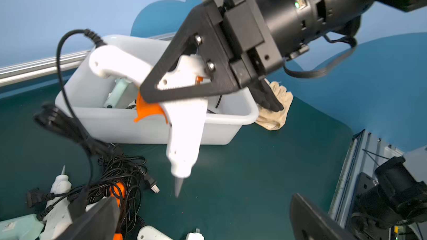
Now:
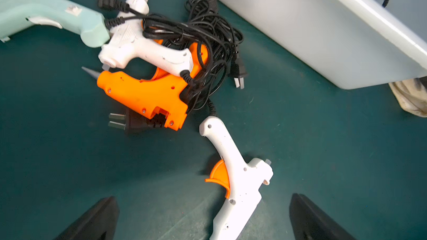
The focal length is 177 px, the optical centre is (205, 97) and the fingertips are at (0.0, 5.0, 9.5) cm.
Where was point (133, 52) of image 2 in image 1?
[65, 224]
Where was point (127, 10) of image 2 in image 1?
[53, 197]
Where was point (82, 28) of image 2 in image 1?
[19, 234]
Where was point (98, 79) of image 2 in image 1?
out of view
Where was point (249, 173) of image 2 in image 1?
out of view
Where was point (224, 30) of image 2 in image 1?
[130, 163]
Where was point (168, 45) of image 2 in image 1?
[93, 200]
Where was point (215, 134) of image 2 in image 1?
[148, 239]
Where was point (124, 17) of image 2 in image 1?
[52, 204]
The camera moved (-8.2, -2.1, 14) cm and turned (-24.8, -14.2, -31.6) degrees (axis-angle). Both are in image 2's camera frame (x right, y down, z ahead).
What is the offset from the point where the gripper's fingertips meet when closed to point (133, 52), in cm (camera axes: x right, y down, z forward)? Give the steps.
Same point in image 1: (65, 224)
Lens distortion: small, but non-square pixels can throw off triangulation
Estimated depth ~ 19.0 cm
Right of the camera ~ -7.7 cm
Down from the camera ~ -4.5 cm
From the fingertips = (right, down, depth) - fingertips = (-7.7, -4.5, 19.0) - (0.0, 5.0, 9.5) = (-7.7, -9.5, 9.5) cm
Between the fingers? no
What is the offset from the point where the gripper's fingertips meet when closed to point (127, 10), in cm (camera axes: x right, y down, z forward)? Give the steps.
Same point in image 1: (53, 197)
Lens distortion: small, but non-square pixels can throw off triangulation
Estimated depth ~ 19.9 cm
Right of the camera ~ -8.8 cm
Down from the camera ~ -9.2 cm
From the fingertips = (right, down, depth) - fingertips = (-8.8, -9.2, 19.9) - (0.0, 5.0, 9.5) = (-8.8, -14.2, 10.4) cm
Between the fingers? no
